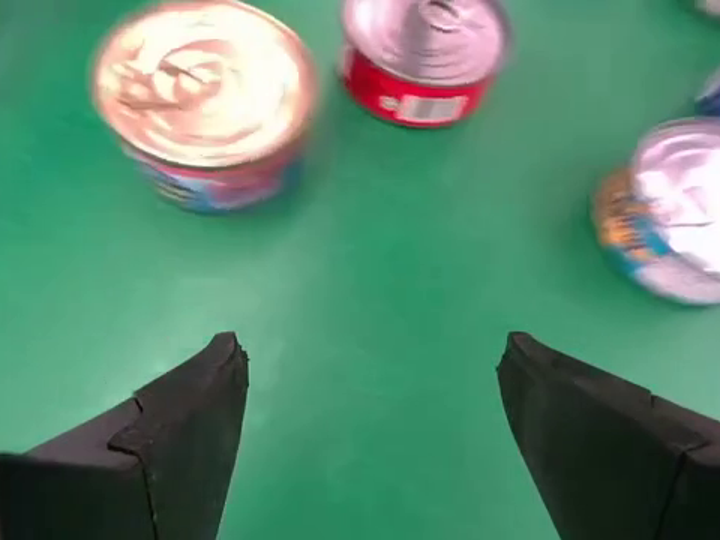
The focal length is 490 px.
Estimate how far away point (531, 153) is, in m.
0.256
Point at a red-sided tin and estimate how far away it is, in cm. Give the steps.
Location: (423, 56)
Endpoints: (344, 64), (503, 64)
Size in pixels = 503 − 344 = 159 px
Actual size ≈ 7.7 cm
Distance from the camera = focal length × actual size / size in pixels = 490 × 7.7 / 159 = 23.7 cm
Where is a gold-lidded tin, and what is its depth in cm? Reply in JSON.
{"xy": [203, 98], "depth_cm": 18.8}
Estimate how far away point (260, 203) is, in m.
0.223
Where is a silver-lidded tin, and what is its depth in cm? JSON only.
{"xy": [705, 210], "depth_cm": 21.6}
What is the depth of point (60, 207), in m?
0.210
